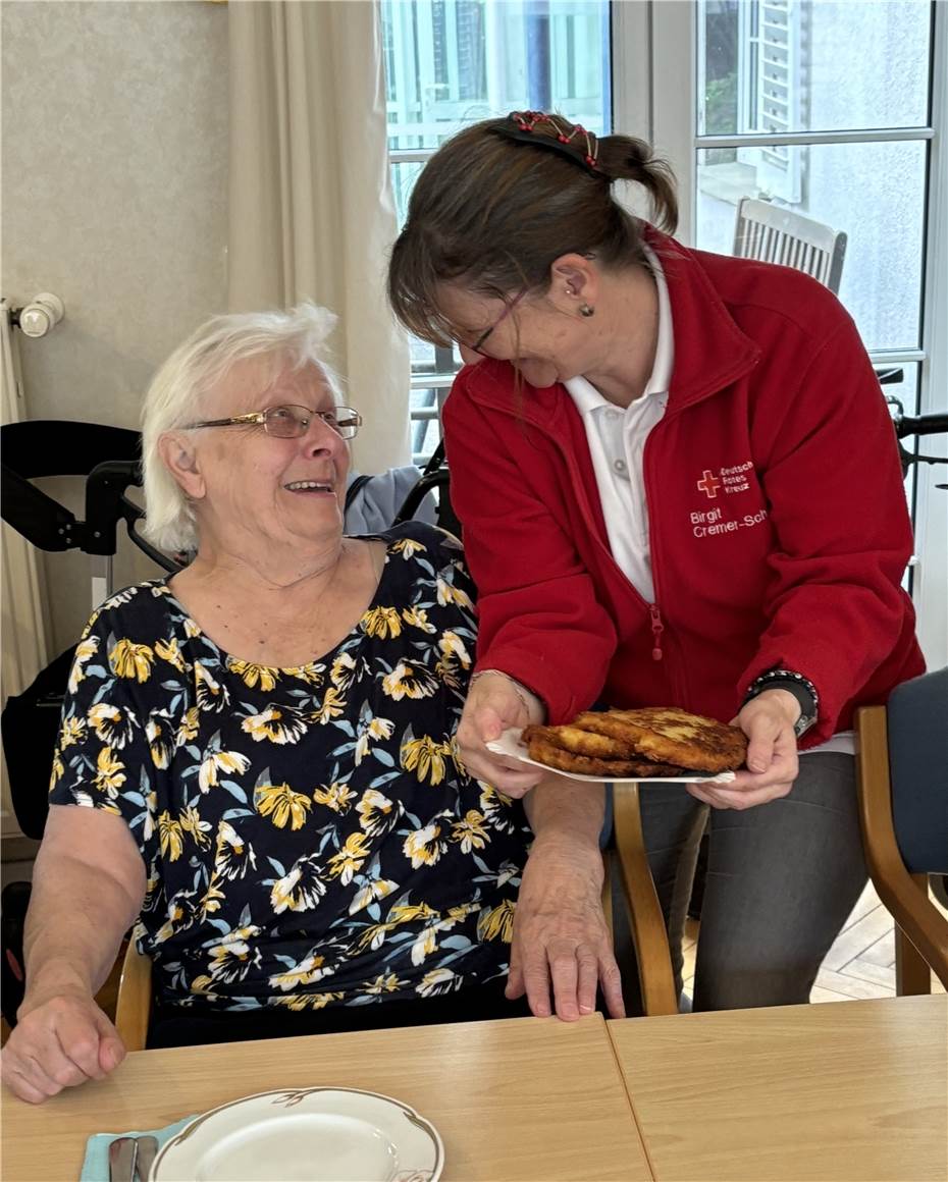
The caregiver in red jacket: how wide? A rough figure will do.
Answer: Approximately 43 cm
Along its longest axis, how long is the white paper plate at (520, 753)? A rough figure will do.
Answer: Approximately 22 cm
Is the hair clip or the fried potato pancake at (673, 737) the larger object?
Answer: The fried potato pancake
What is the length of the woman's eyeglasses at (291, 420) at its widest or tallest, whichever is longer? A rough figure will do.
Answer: Approximately 18 cm
